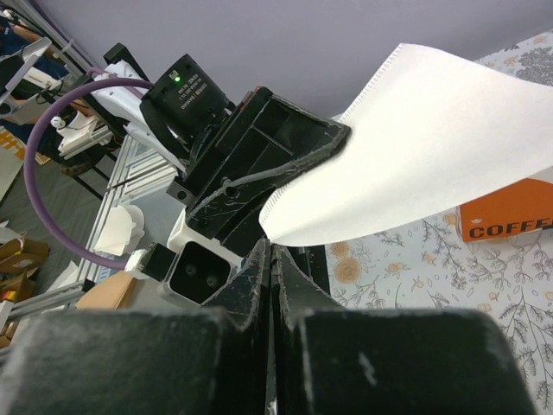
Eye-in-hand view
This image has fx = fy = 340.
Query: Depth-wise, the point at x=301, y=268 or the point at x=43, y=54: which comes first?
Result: the point at x=301, y=268
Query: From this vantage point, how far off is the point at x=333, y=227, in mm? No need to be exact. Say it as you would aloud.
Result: one hundred forty-four millimetres
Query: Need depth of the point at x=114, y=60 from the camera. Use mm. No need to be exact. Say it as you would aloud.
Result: four hundred forty-seven millimetres
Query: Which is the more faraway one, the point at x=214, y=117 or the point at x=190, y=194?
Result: the point at x=214, y=117
